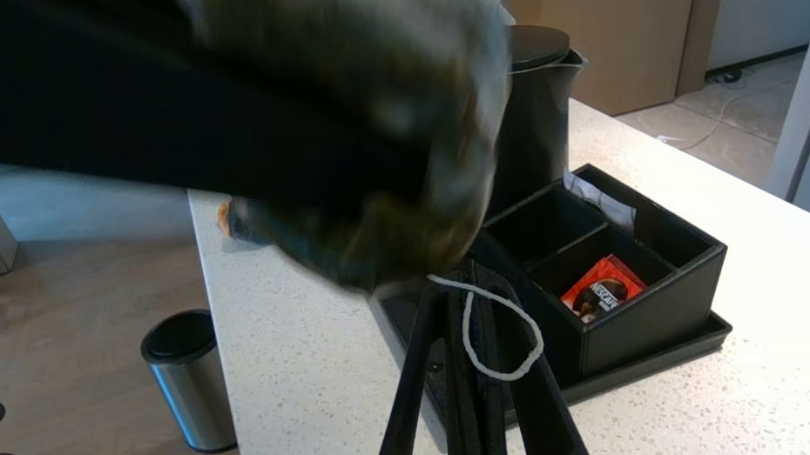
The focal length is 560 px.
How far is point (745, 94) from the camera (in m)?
2.518
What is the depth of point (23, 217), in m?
2.790
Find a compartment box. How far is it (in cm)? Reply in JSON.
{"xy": [628, 281], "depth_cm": 42.7}
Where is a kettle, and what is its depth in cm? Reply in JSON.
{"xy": [536, 108], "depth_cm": 47.7}
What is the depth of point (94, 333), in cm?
194.9
